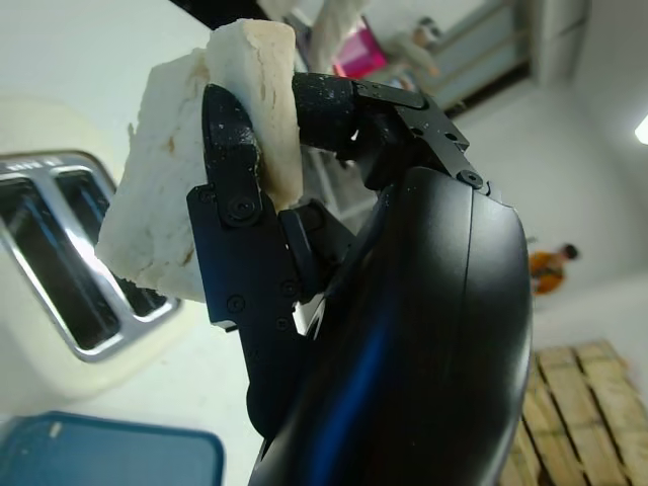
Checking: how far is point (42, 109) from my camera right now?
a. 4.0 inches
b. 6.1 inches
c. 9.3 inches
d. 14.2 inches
c

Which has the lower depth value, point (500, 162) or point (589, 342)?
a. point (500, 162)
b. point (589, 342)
b

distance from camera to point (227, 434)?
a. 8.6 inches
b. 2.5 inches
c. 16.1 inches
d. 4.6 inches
c

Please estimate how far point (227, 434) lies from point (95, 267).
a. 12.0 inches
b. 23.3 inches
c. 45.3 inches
a

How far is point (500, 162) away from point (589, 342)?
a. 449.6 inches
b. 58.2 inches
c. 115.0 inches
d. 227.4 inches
c

